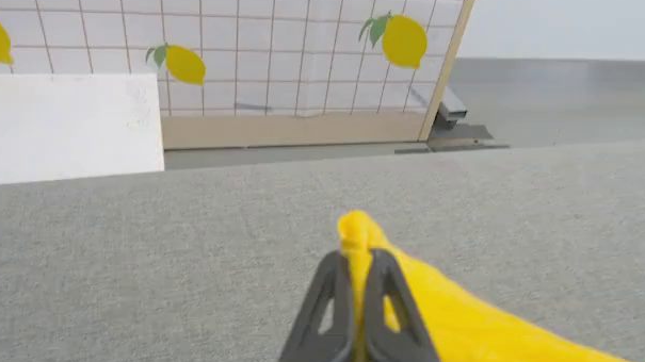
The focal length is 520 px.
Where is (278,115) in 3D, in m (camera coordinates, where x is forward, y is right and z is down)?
(0.884, -0.072, -0.109)

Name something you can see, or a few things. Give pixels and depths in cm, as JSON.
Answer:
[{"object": "white board", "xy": [58, 129], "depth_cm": 66.1}]

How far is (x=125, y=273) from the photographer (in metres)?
0.24

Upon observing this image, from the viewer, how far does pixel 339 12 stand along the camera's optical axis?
78.8cm

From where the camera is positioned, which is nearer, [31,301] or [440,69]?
[31,301]

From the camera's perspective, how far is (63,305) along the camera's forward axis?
22.2 centimetres

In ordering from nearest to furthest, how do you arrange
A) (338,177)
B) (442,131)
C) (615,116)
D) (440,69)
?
(338,177), (440,69), (442,131), (615,116)

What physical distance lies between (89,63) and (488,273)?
662mm

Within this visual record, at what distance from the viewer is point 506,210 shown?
319 mm

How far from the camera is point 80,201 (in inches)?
11.07

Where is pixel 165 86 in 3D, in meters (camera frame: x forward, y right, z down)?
(0.796, -0.233, -0.140)

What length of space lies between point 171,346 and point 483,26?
1.01m

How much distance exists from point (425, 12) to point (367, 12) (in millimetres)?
98

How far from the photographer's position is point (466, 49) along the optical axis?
3.612ft

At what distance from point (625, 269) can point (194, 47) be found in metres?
0.65

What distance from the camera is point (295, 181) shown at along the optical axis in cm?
32.2

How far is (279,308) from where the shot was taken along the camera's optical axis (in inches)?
9.20

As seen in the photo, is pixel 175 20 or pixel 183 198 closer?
pixel 183 198
